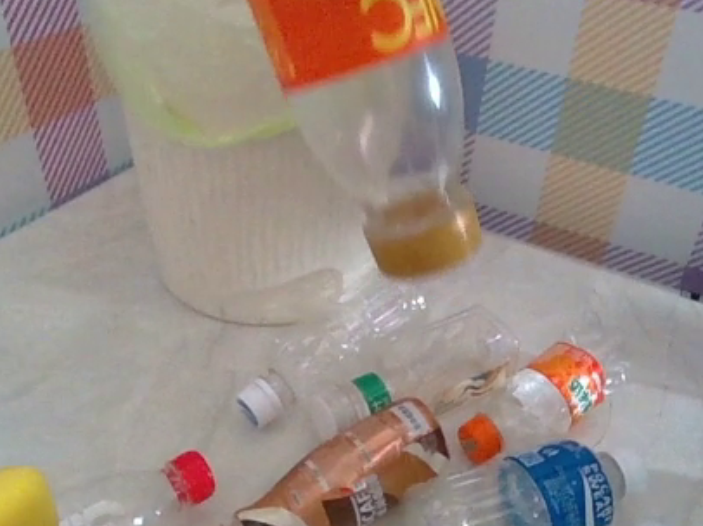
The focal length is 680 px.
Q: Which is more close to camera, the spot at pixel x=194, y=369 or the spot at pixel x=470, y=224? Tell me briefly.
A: The spot at pixel x=470, y=224, by the look of it.
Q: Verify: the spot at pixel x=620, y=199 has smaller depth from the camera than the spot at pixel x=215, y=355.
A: No.
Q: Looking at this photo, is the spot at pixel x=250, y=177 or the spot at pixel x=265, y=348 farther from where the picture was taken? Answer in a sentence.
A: I think the spot at pixel x=265, y=348.
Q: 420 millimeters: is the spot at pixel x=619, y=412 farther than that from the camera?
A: Yes.
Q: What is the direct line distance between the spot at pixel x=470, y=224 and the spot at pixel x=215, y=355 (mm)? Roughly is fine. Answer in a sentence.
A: It's about 387 millimeters.
